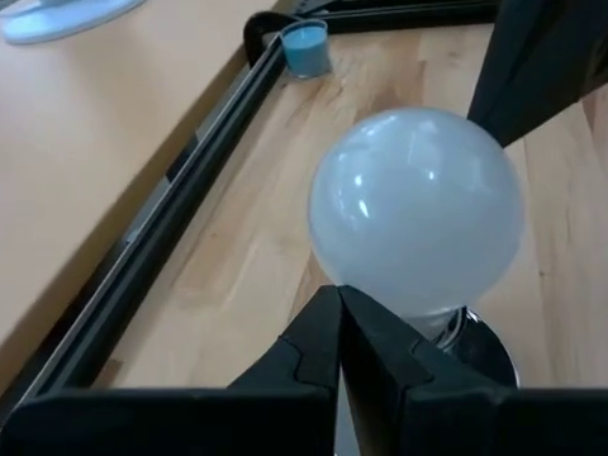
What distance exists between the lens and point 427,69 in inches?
16.38

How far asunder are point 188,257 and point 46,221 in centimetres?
14.8

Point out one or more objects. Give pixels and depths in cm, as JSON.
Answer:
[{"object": "lightbulb", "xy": [416, 208], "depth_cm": 10.2}]

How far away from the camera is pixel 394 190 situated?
0.10m

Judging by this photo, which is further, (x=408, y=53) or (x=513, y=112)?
(x=408, y=53)

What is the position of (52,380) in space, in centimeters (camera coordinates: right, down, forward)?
(-14.2, 8.6, 22.9)

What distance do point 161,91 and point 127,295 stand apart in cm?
30.0

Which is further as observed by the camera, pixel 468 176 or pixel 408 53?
pixel 408 53

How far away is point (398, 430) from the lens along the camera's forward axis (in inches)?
2.37

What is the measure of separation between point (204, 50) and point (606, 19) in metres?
0.52

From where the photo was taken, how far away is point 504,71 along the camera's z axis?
0.11 meters

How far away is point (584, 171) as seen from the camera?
0.925ft

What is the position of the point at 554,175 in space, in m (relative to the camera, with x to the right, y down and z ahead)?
(0.174, -0.037, 0.284)

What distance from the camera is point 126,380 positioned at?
0.24 metres

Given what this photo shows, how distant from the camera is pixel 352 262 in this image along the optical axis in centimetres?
11.1

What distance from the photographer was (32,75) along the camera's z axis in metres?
0.60

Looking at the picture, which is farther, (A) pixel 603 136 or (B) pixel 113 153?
(B) pixel 113 153

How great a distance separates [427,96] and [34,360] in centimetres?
37.9
